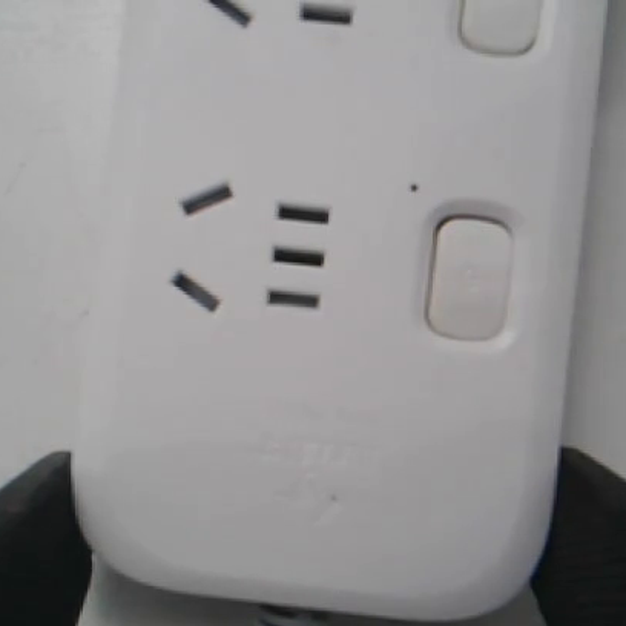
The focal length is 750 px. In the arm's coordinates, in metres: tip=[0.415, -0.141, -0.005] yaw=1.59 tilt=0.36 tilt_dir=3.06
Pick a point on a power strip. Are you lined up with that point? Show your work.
Power strip: at (322, 428)
Spot straight below the gripper: (316, 535)
Error right in the picture ≈ 0.000 m
Error up in the picture ≈ 0.019 m
Picture right, in the arm's axes = (cos(yaw), sin(yaw)) = (cos(1.59), sin(1.59)) = (-0.019, 1.000)
Picture up, in the arm's axes = (-sin(yaw), cos(yaw)) = (-1.000, -0.019)
Move = error right * picture right + error up * picture up = 0.000 * (-0.019, 1.000) + 0.019 * (-1.000, -0.019) = (-0.019, 0.000) m
Goal = tip + move = (0.415, -0.141) + (-0.019, 0.000) = (0.396, -0.141) m
Length of the move = sqrt((-0.019)^2 + 0.000^2) = 0.019 m
Lined up (within 0.02 m)? 0.019 < 0.02, so yes
